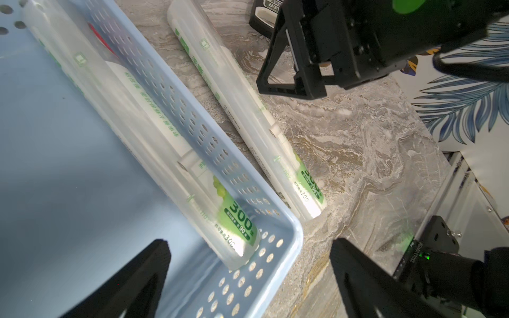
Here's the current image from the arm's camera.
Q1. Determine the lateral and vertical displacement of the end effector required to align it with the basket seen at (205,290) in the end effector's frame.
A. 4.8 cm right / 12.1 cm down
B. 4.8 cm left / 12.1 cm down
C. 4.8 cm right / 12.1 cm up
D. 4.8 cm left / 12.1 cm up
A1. B.

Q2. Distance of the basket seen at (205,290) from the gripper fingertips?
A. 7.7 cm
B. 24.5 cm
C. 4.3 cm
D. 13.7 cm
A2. D.

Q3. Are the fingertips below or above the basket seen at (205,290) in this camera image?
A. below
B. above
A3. B.

